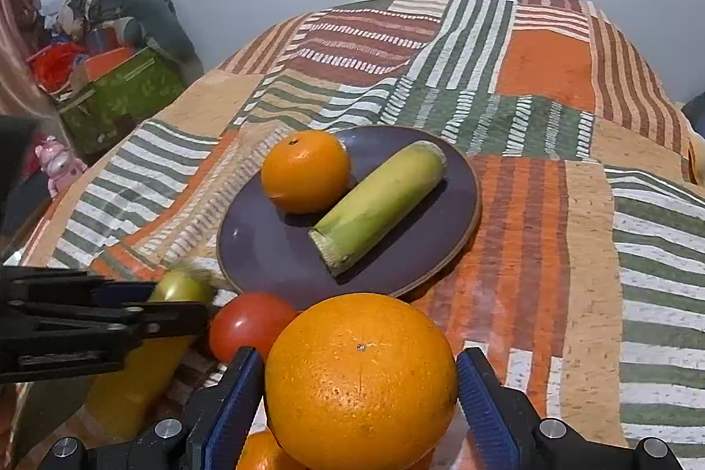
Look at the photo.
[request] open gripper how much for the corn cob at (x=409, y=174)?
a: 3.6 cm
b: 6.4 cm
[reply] a
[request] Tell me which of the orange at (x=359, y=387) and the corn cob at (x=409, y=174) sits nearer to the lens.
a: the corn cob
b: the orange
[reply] b
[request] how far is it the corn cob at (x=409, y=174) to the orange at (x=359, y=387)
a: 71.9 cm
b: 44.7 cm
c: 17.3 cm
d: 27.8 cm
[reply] c
